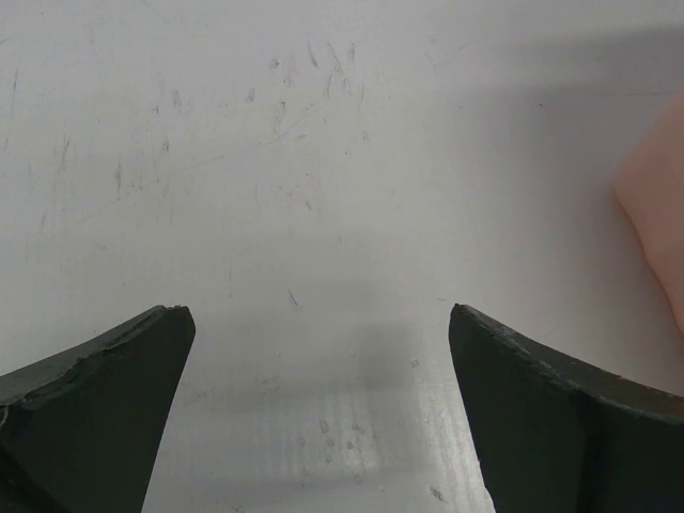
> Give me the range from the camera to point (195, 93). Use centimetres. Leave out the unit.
22.6
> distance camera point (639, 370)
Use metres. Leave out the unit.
0.200
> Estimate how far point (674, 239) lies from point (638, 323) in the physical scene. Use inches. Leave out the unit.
1.5
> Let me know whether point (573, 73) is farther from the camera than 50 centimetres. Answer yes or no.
No.
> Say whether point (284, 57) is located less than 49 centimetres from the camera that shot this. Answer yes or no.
Yes.
